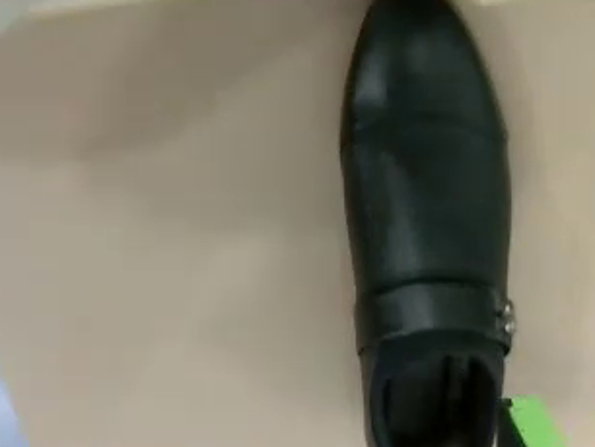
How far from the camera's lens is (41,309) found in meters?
0.407

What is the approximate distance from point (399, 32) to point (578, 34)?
0.366 feet

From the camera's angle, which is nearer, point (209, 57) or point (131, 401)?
point (209, 57)

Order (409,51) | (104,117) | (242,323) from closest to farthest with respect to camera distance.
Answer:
(409,51)
(104,117)
(242,323)

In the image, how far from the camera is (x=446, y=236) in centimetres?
32.4

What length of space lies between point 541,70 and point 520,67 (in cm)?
1.3

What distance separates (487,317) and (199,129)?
0.175 meters

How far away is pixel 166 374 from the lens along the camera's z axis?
0.426m

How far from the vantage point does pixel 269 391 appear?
1.419ft

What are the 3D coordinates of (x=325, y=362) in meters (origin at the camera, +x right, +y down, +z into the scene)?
(0.018, 0.084, 0.425)

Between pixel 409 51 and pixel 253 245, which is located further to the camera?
pixel 253 245

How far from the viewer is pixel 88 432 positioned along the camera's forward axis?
44.3 centimetres

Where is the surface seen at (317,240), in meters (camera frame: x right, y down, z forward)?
(0.012, 0.009, 0.395)

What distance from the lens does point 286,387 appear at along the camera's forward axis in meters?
0.432

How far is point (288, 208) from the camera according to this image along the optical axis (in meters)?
0.388

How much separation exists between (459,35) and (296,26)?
82 millimetres

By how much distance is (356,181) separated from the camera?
0.337m

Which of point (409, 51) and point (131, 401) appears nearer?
point (409, 51)

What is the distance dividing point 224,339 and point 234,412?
56 millimetres

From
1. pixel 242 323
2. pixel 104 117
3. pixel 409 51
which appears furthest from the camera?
pixel 242 323

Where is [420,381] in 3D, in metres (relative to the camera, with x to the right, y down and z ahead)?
(0.066, 0.082, 0.361)

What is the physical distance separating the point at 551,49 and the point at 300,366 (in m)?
0.235

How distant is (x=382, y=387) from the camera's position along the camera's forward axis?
1.085ft
